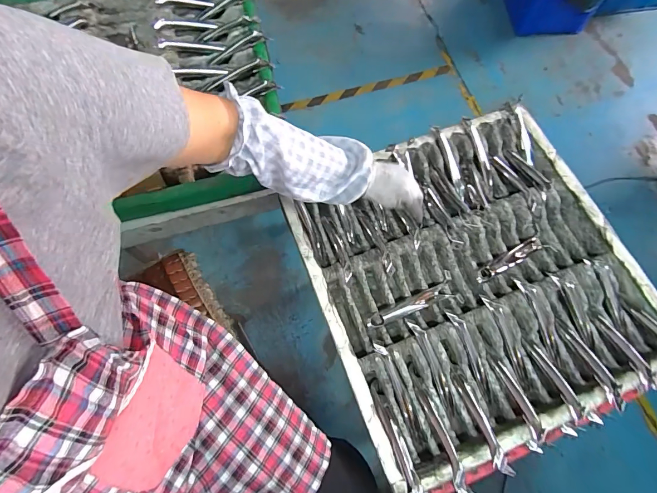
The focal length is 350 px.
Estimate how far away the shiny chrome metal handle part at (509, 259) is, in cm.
66.3
